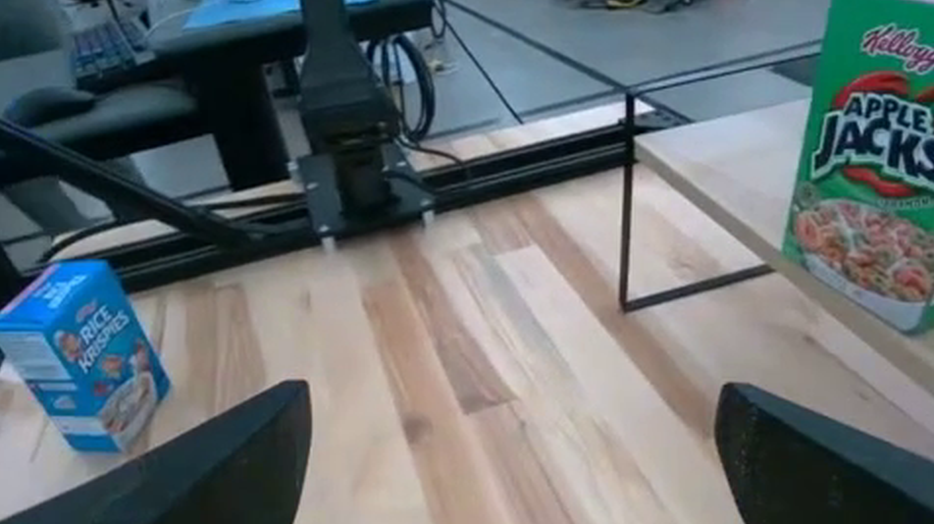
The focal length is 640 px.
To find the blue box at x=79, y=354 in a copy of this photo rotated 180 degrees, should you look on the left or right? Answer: Right
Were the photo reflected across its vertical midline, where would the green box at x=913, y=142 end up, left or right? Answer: Left
